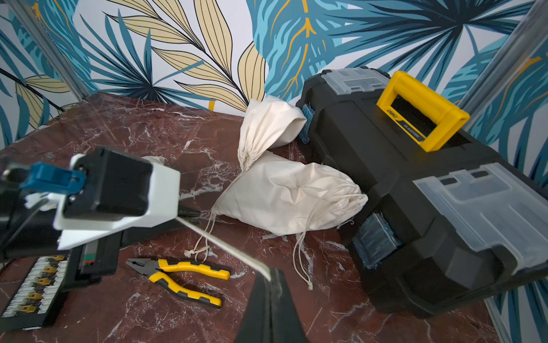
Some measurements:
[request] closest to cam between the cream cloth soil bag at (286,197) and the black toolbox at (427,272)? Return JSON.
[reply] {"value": "black toolbox"}
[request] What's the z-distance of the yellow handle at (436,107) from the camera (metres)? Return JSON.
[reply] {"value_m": 0.253}
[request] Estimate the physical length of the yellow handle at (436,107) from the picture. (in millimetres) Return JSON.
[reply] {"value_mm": 120}
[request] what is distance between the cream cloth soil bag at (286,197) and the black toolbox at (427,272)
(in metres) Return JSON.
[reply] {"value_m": 0.198}
